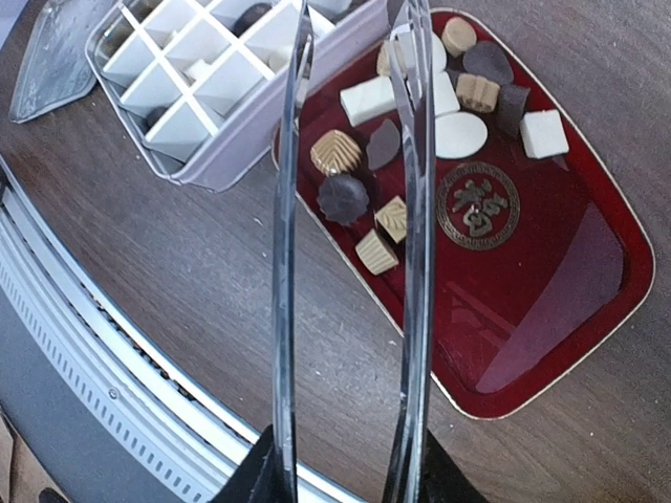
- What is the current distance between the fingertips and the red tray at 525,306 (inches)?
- 6.5 in
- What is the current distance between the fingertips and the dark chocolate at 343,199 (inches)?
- 5.6 in
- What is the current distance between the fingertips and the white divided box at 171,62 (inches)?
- 9.5 in
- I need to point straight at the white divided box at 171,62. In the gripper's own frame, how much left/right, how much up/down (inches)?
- 4.6 in to the left, 4.8 in up
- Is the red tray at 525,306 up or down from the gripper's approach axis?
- down
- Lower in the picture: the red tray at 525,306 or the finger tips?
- the finger tips
